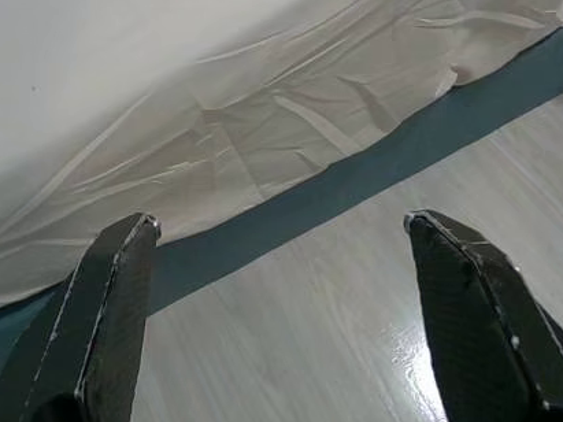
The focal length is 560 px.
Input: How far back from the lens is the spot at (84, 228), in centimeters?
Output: 53.2cm.
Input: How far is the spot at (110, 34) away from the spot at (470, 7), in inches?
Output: 13.6in.
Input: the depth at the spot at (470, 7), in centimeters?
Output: 54.9cm.
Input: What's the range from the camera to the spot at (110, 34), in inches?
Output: 19.2in.
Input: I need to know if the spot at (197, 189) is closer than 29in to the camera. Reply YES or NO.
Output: YES.
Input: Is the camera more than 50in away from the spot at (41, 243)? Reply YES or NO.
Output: NO.
